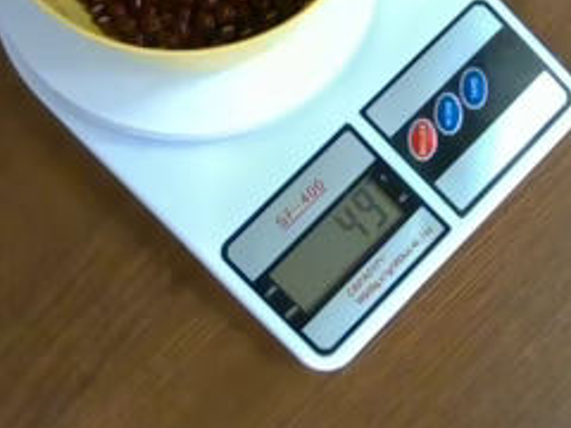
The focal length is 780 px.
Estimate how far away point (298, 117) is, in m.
0.286
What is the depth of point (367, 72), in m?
0.292
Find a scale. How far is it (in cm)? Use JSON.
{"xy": [324, 162], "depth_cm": 28.6}
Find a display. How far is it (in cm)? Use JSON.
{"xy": [360, 217], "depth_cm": 28.7}
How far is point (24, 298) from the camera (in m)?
0.292
